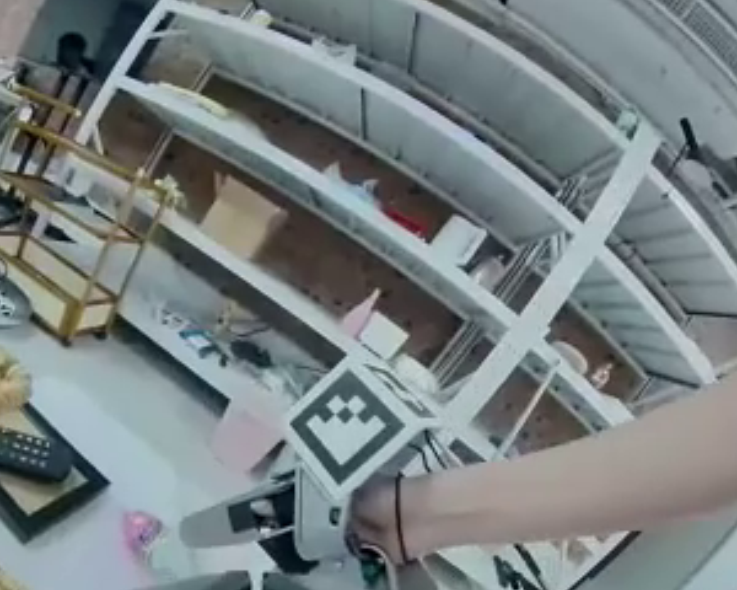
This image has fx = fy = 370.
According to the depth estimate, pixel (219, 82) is 195 cm from the camera.
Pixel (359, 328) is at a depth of 139 cm.
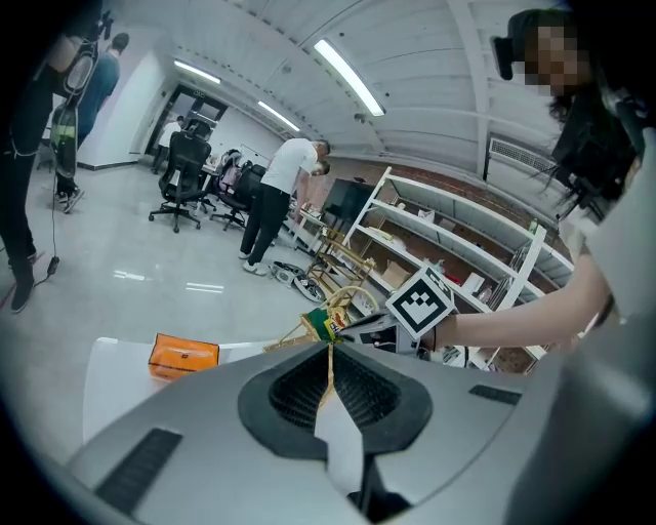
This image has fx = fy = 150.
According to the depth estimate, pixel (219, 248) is 158 cm from the camera.
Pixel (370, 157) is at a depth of 284 cm.
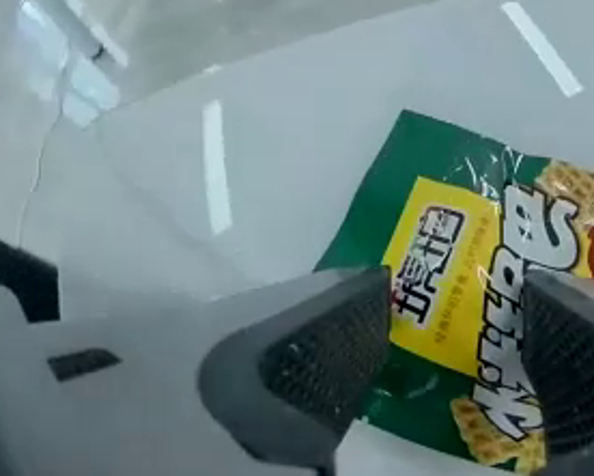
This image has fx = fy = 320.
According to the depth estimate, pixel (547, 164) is 10 cm from the camera.
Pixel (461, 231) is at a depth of 11 cm.
